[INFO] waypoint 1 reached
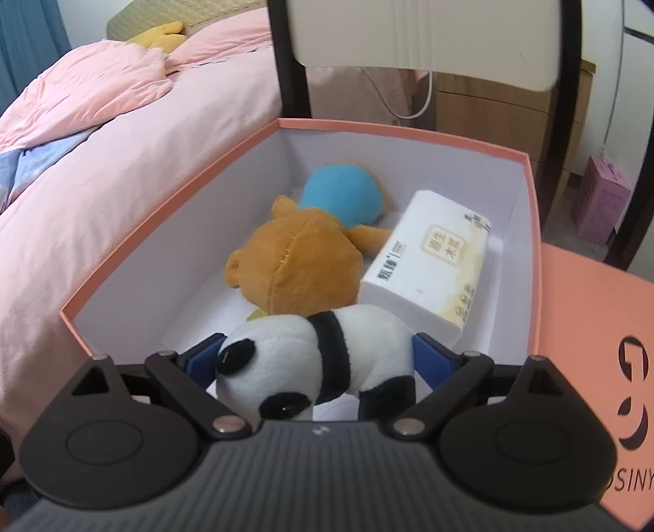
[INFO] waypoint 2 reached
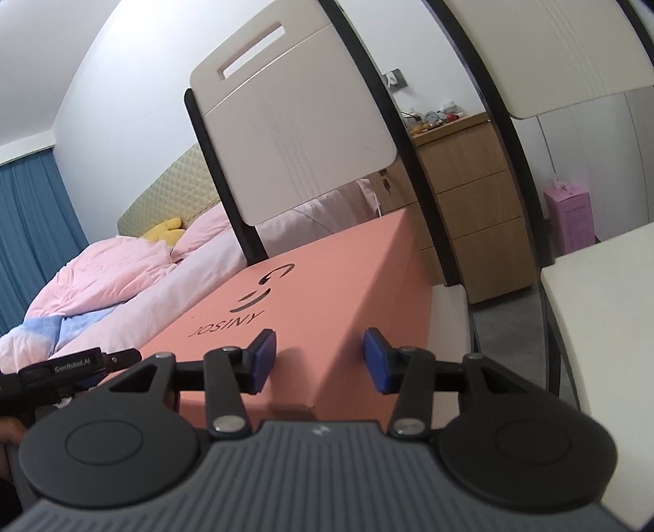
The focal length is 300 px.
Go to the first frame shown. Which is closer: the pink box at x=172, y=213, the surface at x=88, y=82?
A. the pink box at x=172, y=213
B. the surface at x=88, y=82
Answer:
A.
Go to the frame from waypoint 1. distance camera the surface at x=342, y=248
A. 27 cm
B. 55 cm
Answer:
A.
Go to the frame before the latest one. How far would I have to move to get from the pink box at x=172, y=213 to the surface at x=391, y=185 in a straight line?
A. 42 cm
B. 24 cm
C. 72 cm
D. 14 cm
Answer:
B.
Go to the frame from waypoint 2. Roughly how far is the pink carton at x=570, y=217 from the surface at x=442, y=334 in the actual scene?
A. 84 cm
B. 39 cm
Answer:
A.
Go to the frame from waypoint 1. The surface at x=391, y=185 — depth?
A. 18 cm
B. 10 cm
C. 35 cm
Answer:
C.
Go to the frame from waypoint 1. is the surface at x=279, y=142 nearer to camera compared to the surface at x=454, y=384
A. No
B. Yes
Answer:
A.
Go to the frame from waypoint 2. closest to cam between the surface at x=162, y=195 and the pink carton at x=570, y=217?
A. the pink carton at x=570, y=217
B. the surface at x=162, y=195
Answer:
A.
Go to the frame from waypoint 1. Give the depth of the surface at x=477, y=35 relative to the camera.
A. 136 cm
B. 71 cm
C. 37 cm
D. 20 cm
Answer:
D.
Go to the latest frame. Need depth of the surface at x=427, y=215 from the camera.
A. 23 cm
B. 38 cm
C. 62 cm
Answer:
B.
